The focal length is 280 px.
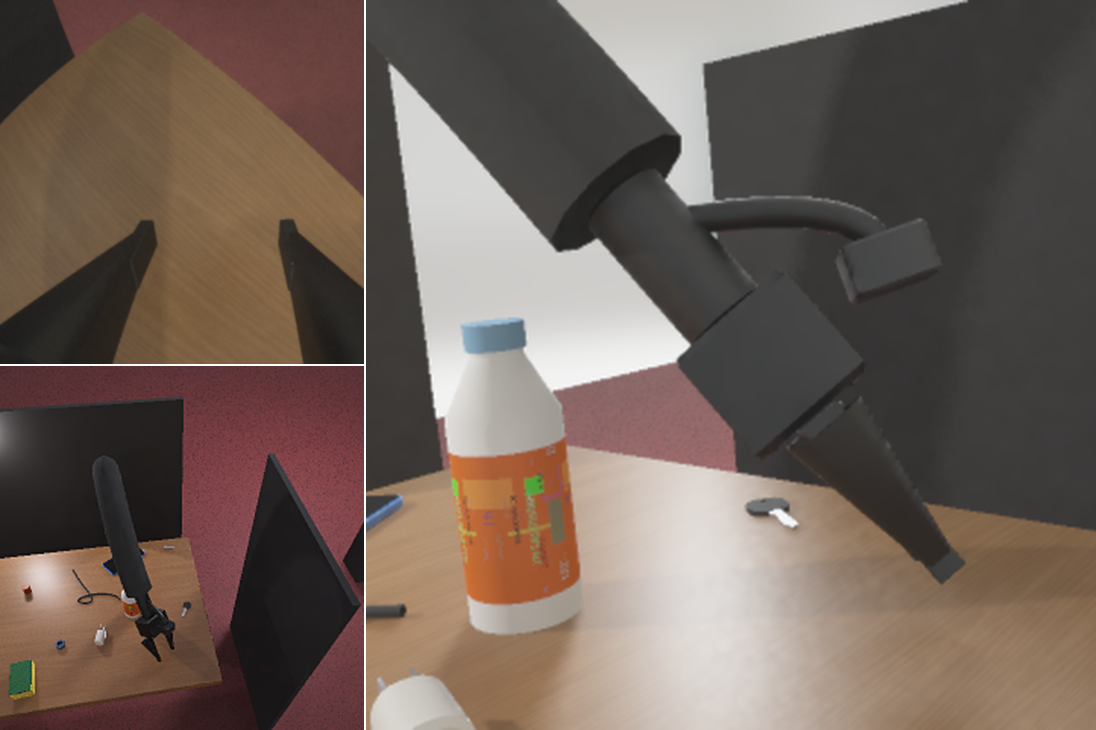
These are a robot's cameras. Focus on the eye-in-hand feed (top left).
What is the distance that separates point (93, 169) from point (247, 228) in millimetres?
94

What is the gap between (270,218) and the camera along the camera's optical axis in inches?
5.90

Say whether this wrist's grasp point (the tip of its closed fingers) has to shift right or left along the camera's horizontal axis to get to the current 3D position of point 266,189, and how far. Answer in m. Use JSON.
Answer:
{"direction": "right", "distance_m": 0.034}

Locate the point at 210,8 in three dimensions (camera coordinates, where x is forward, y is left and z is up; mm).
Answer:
(1247, -108, 910)

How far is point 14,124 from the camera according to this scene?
0.535 ft

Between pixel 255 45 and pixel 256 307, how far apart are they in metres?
1.310

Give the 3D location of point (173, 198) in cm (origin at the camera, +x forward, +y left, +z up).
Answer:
(15.2, 0.5, -0.9)

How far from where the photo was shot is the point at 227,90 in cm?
17.1

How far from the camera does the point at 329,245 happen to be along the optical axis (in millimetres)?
146

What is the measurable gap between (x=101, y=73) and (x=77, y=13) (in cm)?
144.3

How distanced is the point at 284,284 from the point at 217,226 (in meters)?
0.051

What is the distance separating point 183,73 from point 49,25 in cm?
37.7

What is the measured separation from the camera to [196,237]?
147 mm

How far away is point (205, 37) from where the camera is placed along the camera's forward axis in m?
1.189

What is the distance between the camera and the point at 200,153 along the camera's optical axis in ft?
0.522

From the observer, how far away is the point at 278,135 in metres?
0.163

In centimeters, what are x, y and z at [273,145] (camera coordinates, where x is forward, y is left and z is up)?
(16.1, -5.6, 2.3)

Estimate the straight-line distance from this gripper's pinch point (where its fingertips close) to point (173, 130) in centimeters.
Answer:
7.4

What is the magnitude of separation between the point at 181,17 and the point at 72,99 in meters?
1.306

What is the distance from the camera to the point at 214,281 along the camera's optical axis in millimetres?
141
